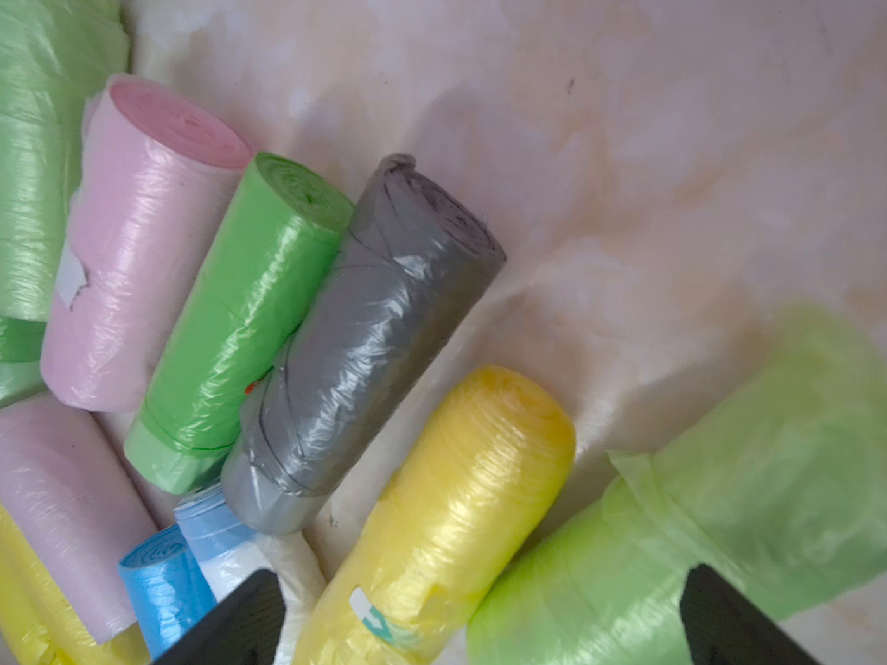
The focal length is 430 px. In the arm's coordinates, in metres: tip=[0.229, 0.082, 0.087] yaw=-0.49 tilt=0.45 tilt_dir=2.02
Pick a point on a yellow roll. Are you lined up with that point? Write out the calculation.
Yellow roll: at (436, 534)
Going straight down, the gripper lands at: (520, 505)
Offset right in the image ≈ -0.026 m
Offset up in the image ≈ -0.011 m
Image right, in the arm's axes = (cos(yaw), sin(yaw)) = (cos(-0.49), sin(-0.49)) = (0.882, -0.471)
Image up, in the arm's axes = (-sin(yaw), cos(yaw)) = (0.471, 0.882)
Move = offset right × image right + offset up × image up = -0.026 × (0.882, -0.471) + (-0.011) × (0.471, 0.882) = (-0.028, 0.003) m
Target = tip + move = (0.229, 0.082) + (-0.028, 0.003) = (0.201, 0.085) m
Distance to move = √((-0.028)² + 0.003²) = 0.028 m
Lined up (within 0.02 m)? 0.028 ≥ 0.02, so no
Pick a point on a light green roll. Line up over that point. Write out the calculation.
Light green roll: at (728, 534)
Going straight down, the gripper lands at: (520, 505)
Offset right in the image ≈ 0.054 m
Offset up in the image ≈ 0.007 m, after correcting for the viewing angle (in raw pixels, the point is below the landing spot)
Image right, in the arm's axes = (cos(yaw), sin(yaw)) = (cos(-0.49), sin(-0.49)) = (0.882, -0.471)
Image up, in the arm's axes = (-sin(yaw), cos(yaw)) = (0.471, 0.882)
Move = offset right × image right + offset up × image up = 0.054 × (0.882, -0.471) + 0.007 × (0.471, 0.882) = (0.051, -0.019) m
Target = tip + move = (0.229, 0.082) + (0.051, -0.019) = (0.280, 0.063) m
Distance to move = √(0.051² + (-0.019)²) = 0.054 m
Lined up before moving (within 0.02 m)? 0.054 ≥ 0.02, so no
